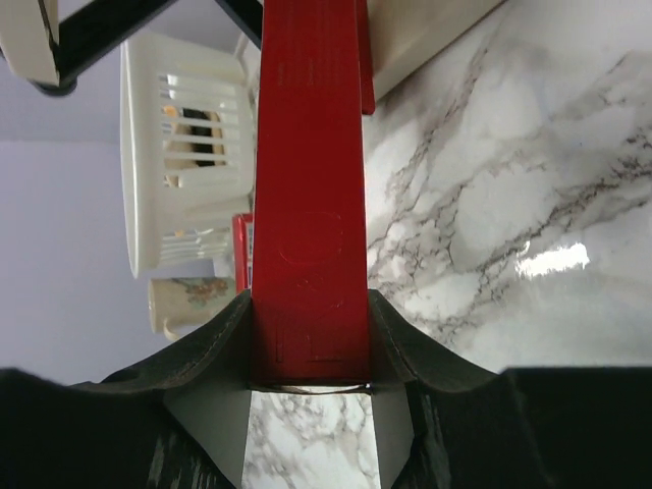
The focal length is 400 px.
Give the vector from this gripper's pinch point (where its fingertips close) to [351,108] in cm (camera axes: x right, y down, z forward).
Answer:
(1.5, -7.3, 0.5)

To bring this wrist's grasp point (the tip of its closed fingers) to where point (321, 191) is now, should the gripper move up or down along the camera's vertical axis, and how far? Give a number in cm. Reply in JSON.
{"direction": "up", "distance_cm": 3.9}

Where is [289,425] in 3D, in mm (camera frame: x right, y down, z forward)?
(-51, 234, 521)

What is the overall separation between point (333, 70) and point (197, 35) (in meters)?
0.525

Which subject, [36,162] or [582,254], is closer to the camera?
[582,254]

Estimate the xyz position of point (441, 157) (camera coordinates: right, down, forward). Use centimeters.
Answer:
(7.2, -5.7, 25.6)

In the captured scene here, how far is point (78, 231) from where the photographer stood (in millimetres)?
795

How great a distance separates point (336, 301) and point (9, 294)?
832mm

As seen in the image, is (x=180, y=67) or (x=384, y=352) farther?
(x=180, y=67)

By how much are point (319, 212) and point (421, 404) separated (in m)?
0.087

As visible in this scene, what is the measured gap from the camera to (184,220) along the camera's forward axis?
0.538 m

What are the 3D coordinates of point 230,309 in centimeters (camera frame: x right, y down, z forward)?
(-3.0, 1.9, 12.3)

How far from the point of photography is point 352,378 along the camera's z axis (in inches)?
4.90

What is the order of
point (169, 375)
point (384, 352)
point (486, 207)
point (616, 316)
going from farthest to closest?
point (486, 207), point (616, 316), point (384, 352), point (169, 375)

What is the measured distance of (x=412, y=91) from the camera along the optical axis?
27.7 centimetres

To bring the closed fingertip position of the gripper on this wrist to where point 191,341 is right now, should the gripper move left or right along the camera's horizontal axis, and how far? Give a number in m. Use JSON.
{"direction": "left", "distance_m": 0.027}

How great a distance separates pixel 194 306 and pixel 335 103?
1.894 feet

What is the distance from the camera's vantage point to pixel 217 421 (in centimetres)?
9.1

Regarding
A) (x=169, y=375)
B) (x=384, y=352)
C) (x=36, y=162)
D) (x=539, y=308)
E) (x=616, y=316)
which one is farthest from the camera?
(x=36, y=162)

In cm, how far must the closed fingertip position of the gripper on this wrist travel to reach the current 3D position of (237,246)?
37.5

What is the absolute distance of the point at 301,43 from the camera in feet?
0.530

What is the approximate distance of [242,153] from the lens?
54.4cm

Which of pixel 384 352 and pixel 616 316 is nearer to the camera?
pixel 384 352

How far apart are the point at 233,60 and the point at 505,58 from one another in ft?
1.516

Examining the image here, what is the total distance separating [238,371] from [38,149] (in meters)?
0.922

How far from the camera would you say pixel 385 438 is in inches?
4.14

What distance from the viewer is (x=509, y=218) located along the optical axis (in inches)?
8.44
